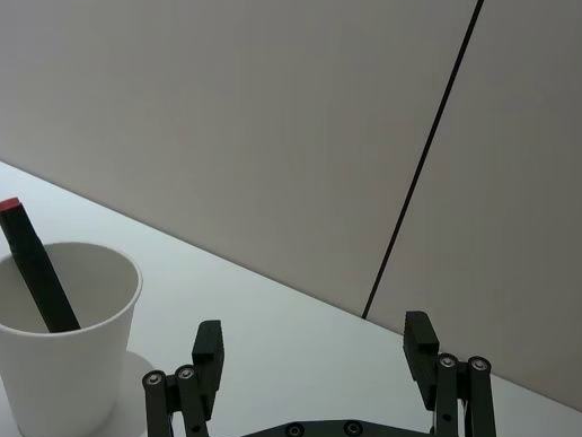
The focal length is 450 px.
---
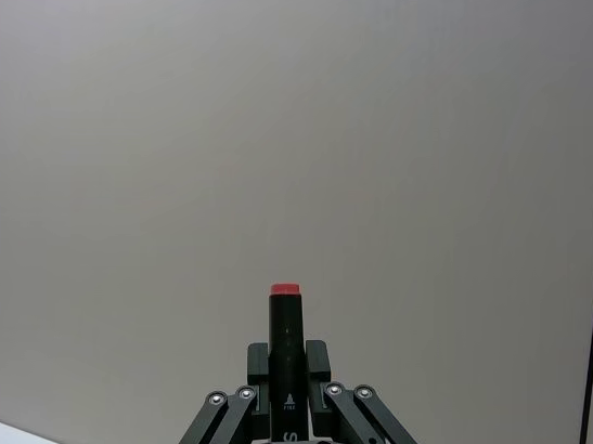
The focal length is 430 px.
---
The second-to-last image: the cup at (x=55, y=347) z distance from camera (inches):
10.7
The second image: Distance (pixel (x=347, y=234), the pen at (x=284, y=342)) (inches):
10.9
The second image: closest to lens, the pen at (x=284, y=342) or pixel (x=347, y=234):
pen at (x=284, y=342)
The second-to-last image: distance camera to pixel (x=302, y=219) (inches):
20.6
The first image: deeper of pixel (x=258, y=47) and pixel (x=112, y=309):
pixel (x=258, y=47)
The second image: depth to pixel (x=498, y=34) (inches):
13.8
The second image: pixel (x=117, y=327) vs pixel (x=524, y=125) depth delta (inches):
5.1
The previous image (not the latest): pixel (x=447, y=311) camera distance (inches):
19.7
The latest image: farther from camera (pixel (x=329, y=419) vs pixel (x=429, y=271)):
pixel (x=429, y=271)
